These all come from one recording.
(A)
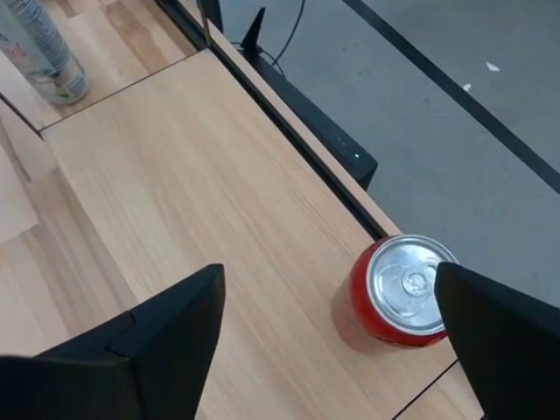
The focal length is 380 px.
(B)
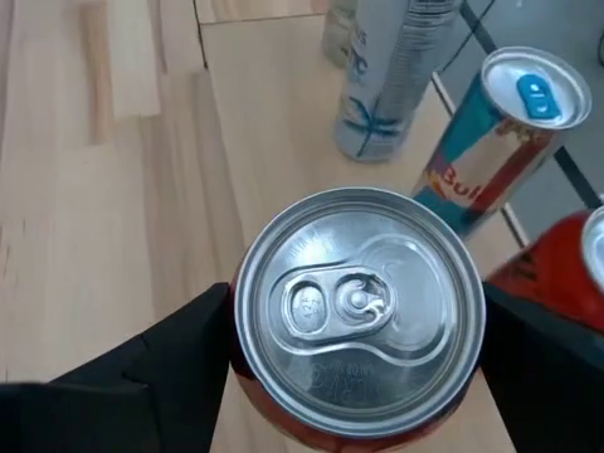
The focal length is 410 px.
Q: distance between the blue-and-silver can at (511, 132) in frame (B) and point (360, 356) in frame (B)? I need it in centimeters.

14.3 centimeters

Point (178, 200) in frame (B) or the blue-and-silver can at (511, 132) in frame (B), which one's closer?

The blue-and-silver can at (511, 132) in frame (B)

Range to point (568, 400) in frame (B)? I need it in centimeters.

6.7 centimeters

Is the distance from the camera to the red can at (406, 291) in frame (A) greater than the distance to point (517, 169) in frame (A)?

No

